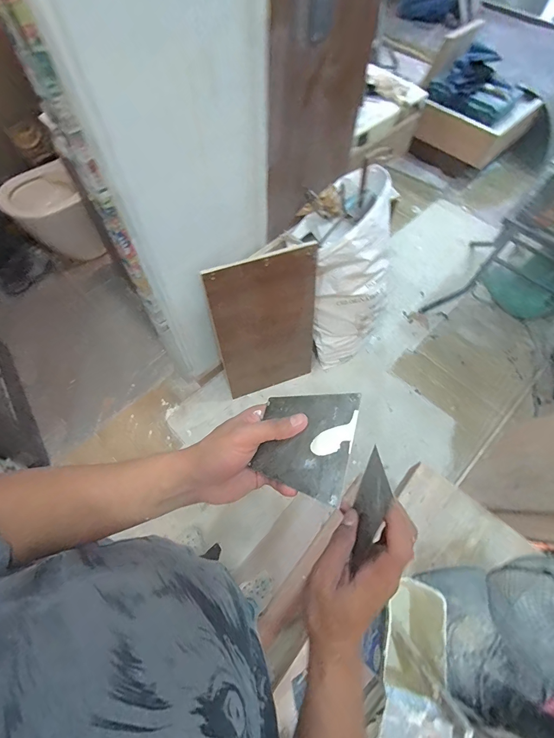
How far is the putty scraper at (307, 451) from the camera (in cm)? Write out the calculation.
Opposite edges: (355, 393), (331, 507)
Physical size ≈ 11.5 cm
Size in the image = √((355 − 331)² + (507 − 393)²) = 116 px
Focal length ≈ 340 px
Depth = focal length × physical size / size in the image = 340 × 11.5 / 116 = 33.7 cm
